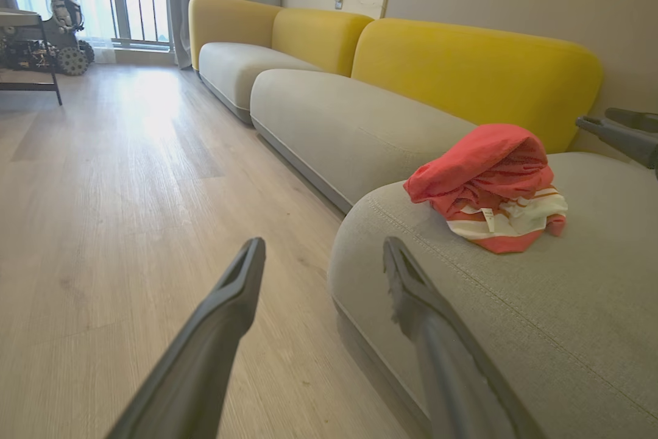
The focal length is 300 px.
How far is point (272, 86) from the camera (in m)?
1.358
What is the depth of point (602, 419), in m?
0.272
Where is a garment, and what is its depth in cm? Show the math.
Position in the image: (484, 185)
Edges: (457, 143), (528, 246)
Apparent size = √((528 - 457)² + (246 - 143)²) = 125 px
Actual size ≈ 16.8 cm
Depth = focal length · actual size / apparent size = 300 · 16.8 / 125 = 40.3 cm
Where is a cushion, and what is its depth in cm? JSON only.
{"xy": [592, 311], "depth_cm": 32.3}
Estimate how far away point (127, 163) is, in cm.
120.0
